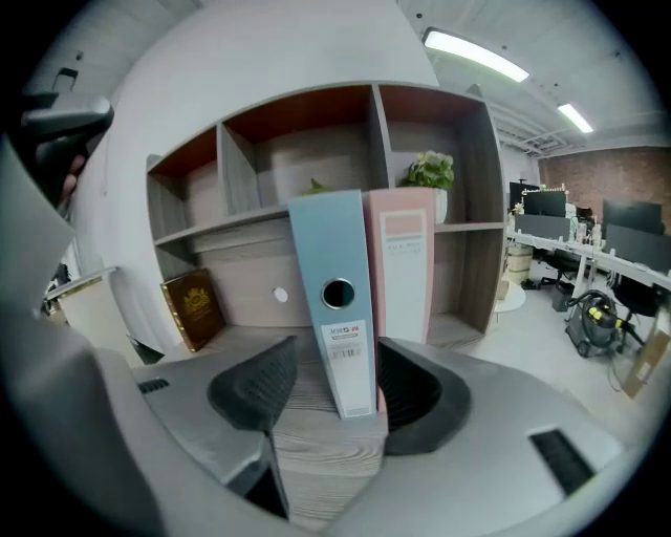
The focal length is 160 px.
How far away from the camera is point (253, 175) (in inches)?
13.77

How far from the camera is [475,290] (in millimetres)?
346

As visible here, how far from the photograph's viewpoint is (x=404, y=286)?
0.465ft

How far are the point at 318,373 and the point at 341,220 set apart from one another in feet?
1.070

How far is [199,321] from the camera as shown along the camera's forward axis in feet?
1.278

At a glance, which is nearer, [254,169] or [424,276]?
[424,276]

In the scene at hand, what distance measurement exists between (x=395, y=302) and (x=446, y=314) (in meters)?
0.426

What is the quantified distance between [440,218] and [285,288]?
43.0 centimetres

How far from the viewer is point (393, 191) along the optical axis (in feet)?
0.390

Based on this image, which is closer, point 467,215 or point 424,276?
point 424,276

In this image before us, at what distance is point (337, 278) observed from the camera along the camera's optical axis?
13.2 cm

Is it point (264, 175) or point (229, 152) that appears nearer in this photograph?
point (229, 152)

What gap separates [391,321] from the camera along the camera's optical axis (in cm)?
15.3

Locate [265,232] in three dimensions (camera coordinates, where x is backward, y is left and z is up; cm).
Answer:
(-39.8, 19.0, 8.1)

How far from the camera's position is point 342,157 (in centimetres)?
34.4

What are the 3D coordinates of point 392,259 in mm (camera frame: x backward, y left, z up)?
(-133, -48, 3)

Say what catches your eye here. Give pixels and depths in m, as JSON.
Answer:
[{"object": "pink binder", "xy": [405, 273], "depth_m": 0.138}, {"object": "light blue binder", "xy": [336, 304], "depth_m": 0.140}, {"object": "brown book", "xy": [193, 308], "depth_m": 0.375}, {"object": "potted plant", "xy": [431, 169], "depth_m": 0.243}]

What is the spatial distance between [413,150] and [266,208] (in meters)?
0.369
